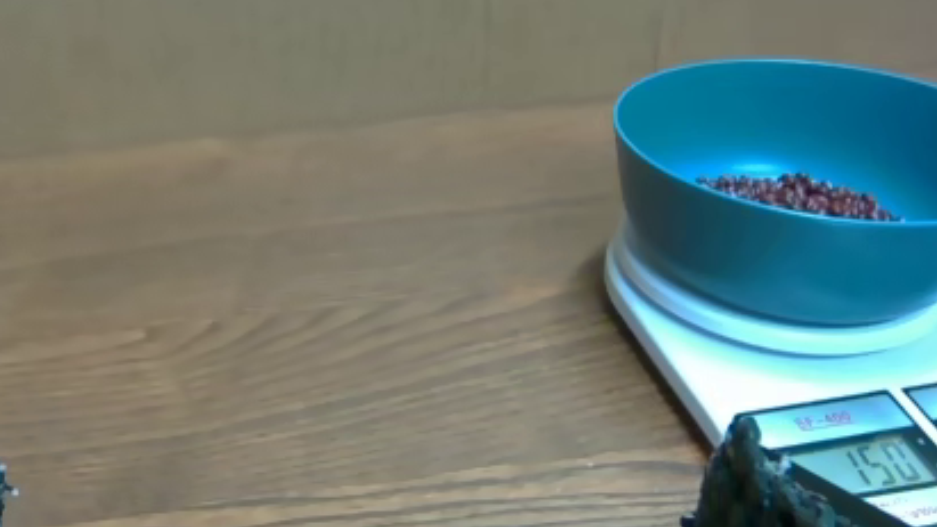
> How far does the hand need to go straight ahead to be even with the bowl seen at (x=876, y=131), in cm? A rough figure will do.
28 cm.
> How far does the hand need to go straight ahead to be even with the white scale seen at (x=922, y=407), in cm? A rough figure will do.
16 cm.
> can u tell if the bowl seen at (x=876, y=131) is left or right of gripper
Right.
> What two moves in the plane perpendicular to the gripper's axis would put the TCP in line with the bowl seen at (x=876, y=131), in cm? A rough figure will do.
26 cm right, then 5 cm down.
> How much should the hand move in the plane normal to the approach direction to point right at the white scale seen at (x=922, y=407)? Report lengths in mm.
221 mm right, then 123 mm down.
